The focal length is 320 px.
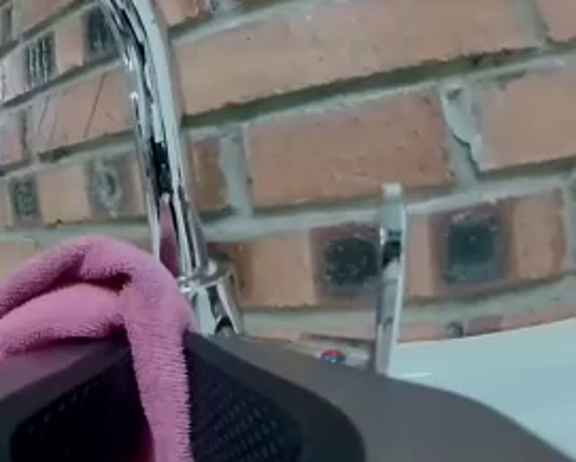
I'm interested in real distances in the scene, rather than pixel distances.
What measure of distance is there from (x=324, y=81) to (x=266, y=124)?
4.0 centimetres

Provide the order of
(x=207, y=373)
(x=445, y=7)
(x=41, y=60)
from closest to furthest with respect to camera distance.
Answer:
(x=207, y=373) → (x=445, y=7) → (x=41, y=60)

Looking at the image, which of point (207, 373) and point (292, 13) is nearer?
point (207, 373)

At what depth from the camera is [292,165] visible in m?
0.185

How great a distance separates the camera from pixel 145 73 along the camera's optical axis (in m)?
0.105

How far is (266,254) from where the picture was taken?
197 mm

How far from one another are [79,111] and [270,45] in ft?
0.501

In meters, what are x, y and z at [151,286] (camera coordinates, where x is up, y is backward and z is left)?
(-0.019, -0.096, 0.042)

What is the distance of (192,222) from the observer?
130 mm

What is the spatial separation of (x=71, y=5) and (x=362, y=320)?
0.316 meters

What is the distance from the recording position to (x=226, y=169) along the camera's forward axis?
0.190 m

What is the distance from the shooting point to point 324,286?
0.196 meters

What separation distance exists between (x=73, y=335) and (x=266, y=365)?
0.193 feet

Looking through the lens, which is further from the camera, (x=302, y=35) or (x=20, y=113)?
(x=20, y=113)

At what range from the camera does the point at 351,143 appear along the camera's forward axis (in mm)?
178

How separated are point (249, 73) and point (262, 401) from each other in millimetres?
167

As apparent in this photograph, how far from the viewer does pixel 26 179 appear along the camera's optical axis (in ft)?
0.706

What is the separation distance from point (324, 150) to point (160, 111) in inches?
3.86

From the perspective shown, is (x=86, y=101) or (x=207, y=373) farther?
(x=86, y=101)

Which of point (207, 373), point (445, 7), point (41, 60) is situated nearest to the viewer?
point (207, 373)

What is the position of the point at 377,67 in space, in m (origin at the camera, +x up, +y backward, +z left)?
(0.086, -0.168, -0.053)

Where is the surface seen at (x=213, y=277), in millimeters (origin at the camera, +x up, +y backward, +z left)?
(-21, -136, 31)

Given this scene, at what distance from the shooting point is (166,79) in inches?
4.29
